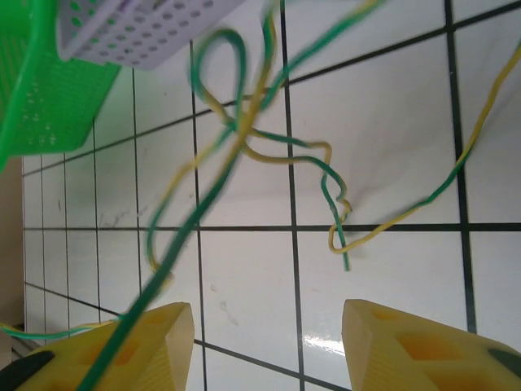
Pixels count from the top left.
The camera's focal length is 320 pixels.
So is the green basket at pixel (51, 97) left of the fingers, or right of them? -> Left.
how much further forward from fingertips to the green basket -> Roughly 0.273 m.
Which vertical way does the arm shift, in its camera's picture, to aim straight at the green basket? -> Up.
